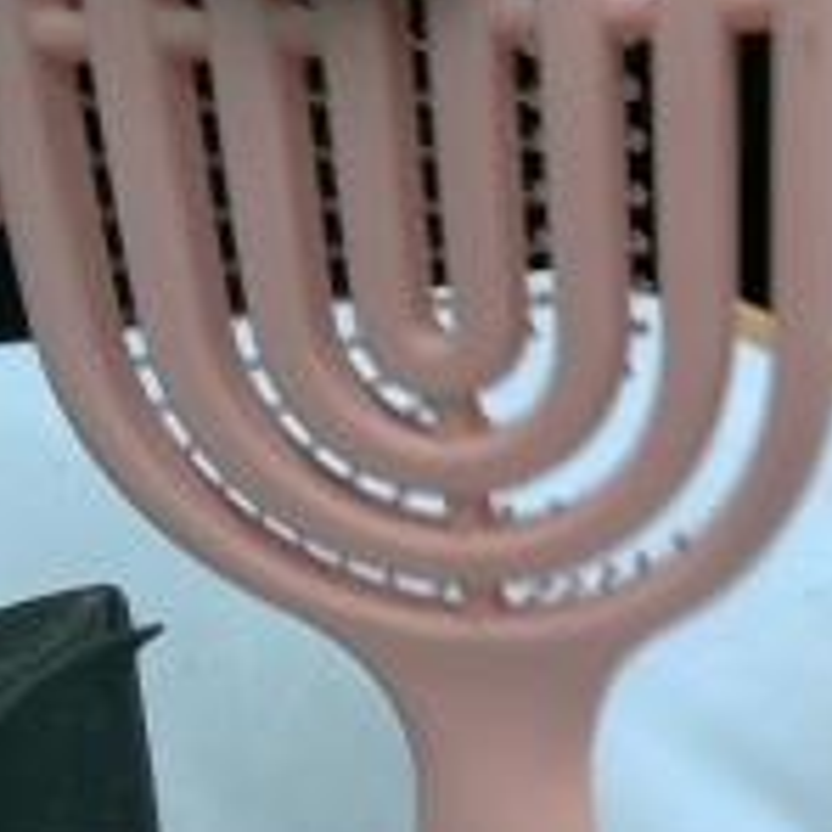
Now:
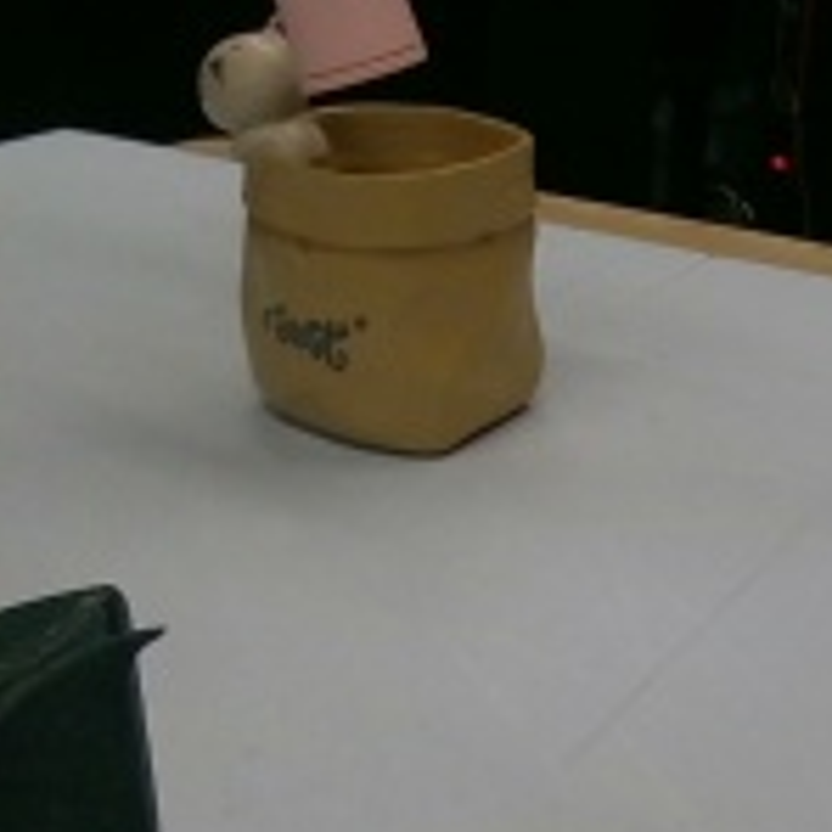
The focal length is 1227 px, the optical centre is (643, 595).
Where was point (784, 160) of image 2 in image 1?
out of view
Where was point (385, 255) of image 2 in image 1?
out of view
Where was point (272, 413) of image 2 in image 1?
out of view
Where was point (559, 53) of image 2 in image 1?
out of view
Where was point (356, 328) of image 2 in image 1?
out of view
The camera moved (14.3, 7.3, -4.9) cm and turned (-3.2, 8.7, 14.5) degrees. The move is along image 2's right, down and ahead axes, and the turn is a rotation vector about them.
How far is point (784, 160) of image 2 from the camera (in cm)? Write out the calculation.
Same point in image 1: out of view, so can't triangulate
Depth by eye ≈ 199.6 cm
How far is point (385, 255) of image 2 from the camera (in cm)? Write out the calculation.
Same point in image 1: out of view, so can't triangulate
Depth by eye ≈ 30.2 cm
